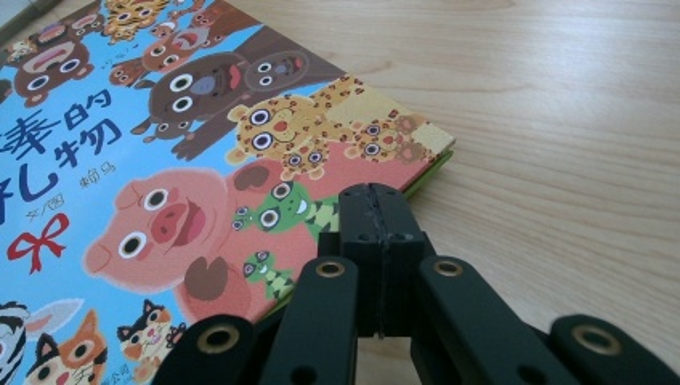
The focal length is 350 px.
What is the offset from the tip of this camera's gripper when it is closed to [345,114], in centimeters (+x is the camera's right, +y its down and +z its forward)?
(-0.7, -3.4, 1.3)

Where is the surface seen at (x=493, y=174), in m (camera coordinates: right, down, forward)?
(0.059, -0.007, 0.133)

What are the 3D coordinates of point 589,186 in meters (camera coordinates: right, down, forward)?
(0.089, -0.002, 0.123)

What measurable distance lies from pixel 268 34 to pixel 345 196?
120 mm

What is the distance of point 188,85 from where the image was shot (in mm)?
162

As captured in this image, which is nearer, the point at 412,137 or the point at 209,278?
the point at 209,278

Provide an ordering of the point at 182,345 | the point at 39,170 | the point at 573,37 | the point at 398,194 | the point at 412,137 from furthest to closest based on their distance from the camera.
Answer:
the point at 573,37 > the point at 39,170 > the point at 412,137 > the point at 398,194 > the point at 182,345

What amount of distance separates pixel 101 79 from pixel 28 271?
0.113 metres

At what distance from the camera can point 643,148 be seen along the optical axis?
0.127 meters

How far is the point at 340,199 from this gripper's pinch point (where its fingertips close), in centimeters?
2.5

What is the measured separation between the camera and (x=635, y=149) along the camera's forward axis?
0.127 metres

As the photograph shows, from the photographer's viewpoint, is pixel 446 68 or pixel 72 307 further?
pixel 446 68

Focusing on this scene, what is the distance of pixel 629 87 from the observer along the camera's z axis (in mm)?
143

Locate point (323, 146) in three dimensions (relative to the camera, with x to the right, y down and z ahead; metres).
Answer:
(-0.005, -0.015, 0.115)

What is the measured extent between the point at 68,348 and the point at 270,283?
5.4cm

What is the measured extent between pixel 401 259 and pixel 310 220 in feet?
0.110

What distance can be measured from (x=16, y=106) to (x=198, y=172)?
13.4 cm

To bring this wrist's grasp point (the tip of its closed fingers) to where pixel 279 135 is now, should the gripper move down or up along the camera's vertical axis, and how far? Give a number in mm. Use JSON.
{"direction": "up", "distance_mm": 27}

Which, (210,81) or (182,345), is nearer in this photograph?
(182,345)

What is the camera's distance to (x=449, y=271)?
69mm

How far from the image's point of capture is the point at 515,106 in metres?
0.149

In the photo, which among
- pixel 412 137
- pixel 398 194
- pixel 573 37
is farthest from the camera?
pixel 573 37

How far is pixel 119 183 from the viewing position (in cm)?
12.5

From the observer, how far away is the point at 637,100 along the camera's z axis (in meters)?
0.139

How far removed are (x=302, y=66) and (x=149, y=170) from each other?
76 millimetres

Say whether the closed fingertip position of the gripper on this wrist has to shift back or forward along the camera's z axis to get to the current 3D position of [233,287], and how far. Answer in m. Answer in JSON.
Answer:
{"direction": "back", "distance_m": 0.022}

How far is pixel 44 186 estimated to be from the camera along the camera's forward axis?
0.134m
